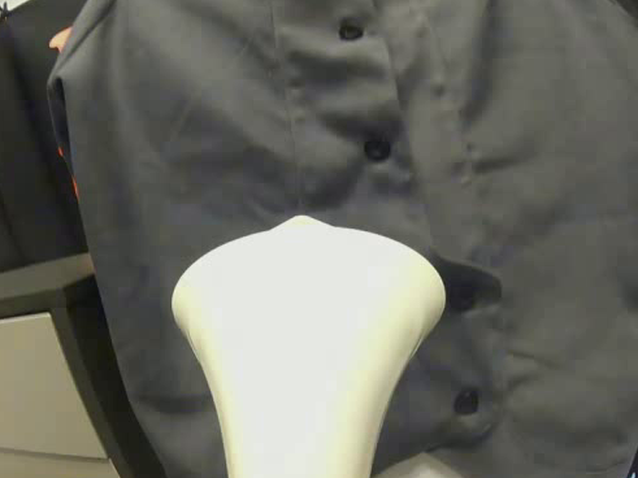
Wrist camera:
Which has the larger distance to the camera, the grey shirt seen at column 363, row 188 or the garment steamer seen at column 304, row 395?
The grey shirt
How far is the point at column 572, row 157 from where the picture was taken? Round it.
24cm
From the viewpoint of this shot, is the point at column 406, row 108 under 16cm away? Reply YES or NO.
NO
